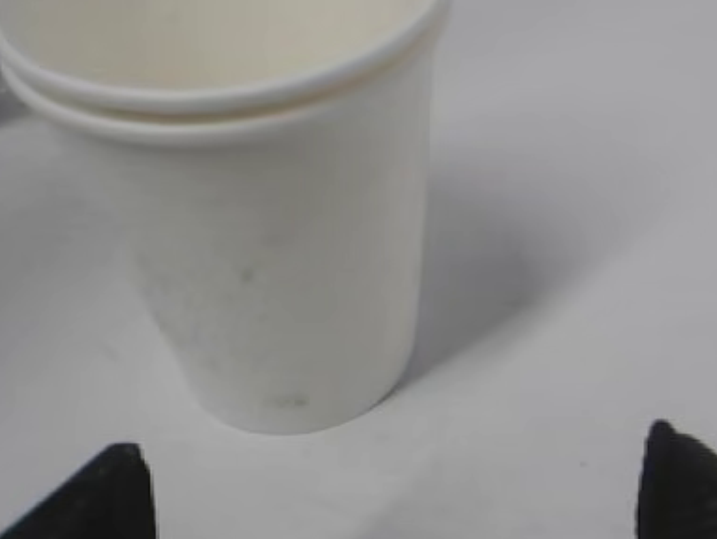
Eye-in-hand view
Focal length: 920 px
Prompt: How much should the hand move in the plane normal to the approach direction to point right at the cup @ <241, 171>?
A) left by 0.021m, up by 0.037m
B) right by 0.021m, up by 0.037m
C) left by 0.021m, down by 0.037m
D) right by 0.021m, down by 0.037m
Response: A) left by 0.021m, up by 0.037m

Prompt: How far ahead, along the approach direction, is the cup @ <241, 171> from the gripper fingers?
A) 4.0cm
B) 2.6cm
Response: B) 2.6cm

